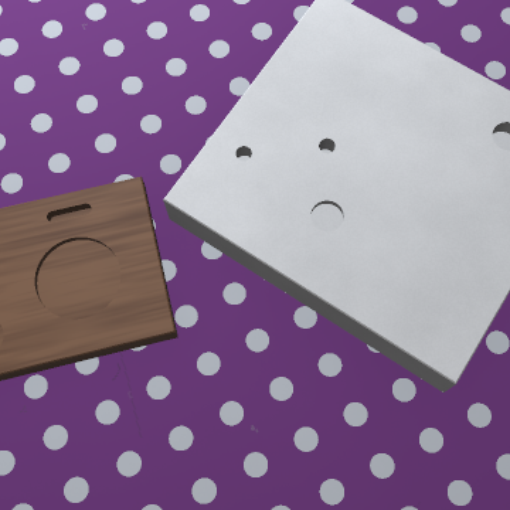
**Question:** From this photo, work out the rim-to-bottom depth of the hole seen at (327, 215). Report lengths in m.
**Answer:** 0.003

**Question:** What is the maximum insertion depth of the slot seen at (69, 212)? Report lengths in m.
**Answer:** 0.005

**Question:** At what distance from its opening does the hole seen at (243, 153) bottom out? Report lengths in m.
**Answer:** 0.008

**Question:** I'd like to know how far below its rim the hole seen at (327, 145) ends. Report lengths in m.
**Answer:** 0.010

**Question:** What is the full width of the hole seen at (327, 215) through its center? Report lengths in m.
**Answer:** 0.013

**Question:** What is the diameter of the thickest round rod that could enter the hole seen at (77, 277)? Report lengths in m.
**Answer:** 0.033

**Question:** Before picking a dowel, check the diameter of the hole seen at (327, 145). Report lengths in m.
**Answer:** 0.006

